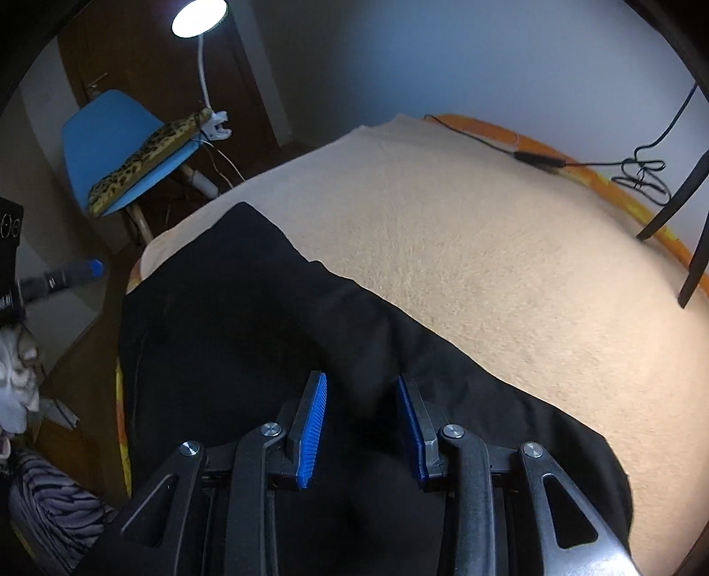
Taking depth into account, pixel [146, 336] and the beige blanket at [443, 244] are 26.6 centimetres apart.
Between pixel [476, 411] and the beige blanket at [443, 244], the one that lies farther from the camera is the beige blanket at [443, 244].
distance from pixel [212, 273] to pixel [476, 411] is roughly 22.5 centimetres
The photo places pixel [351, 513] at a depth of 9.6 centimetres.
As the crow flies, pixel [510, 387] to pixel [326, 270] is 13.6 centimetres.
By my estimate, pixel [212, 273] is 21.5 centimetres from the camera.
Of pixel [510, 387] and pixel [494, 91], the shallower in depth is pixel [510, 387].
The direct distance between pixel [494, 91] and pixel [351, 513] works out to 55.1 centimetres.
